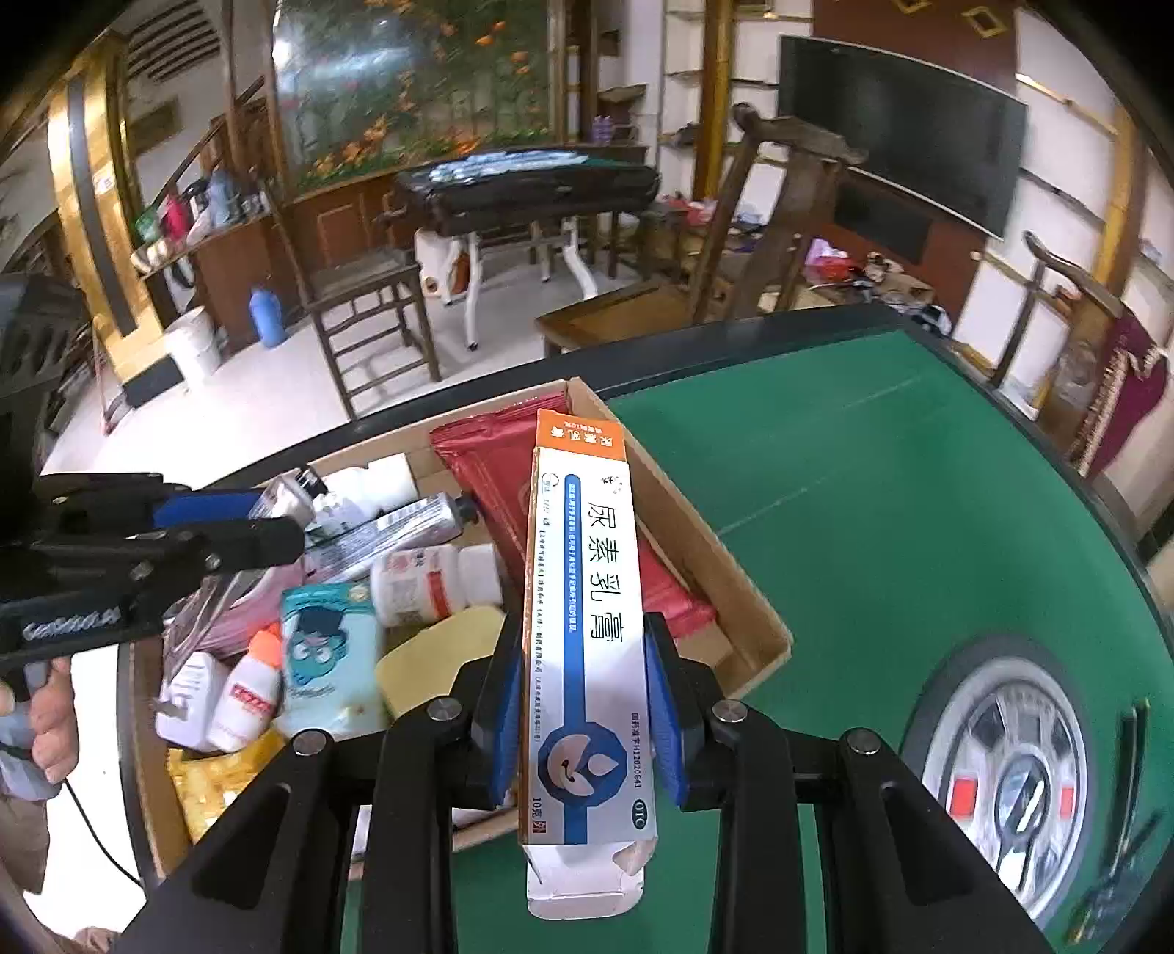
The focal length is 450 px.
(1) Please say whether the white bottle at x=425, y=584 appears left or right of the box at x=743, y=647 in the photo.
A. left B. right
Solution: A
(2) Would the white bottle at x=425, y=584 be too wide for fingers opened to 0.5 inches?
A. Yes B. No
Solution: A
